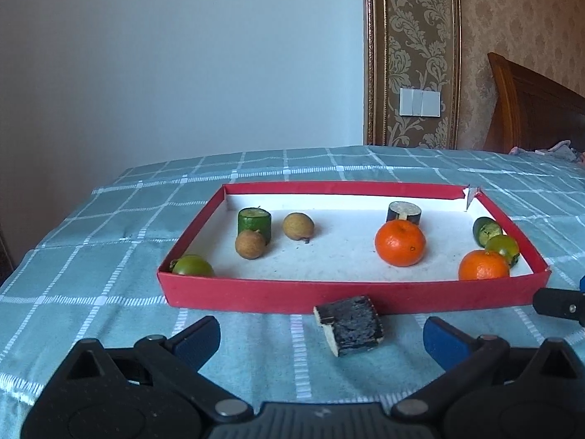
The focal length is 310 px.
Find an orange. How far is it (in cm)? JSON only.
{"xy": [398, 240], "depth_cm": 25.7}
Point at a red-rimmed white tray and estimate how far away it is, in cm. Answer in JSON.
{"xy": [316, 271], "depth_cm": 26.4}
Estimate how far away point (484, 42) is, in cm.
94.0
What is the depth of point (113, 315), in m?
0.209
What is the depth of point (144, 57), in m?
0.608
